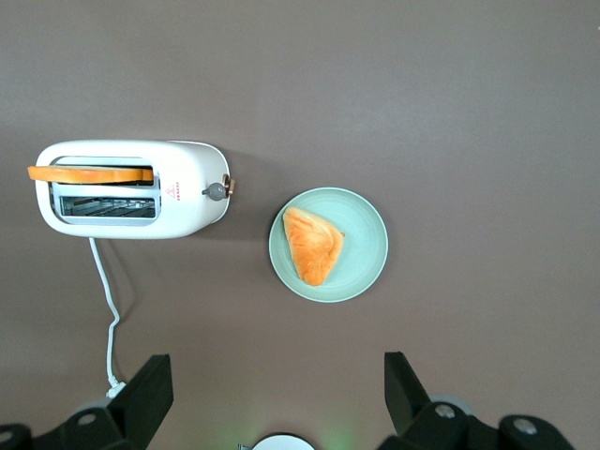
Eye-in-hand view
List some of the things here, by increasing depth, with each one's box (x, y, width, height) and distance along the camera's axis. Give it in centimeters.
- bread slice: [28, 166, 126, 18]; 40.3 cm
- white toaster: [35, 140, 199, 99]; 46.9 cm
- bread slice: [283, 206, 61, 80]; 58.7 cm
- light green plate: [269, 188, 119, 115]; 62.9 cm

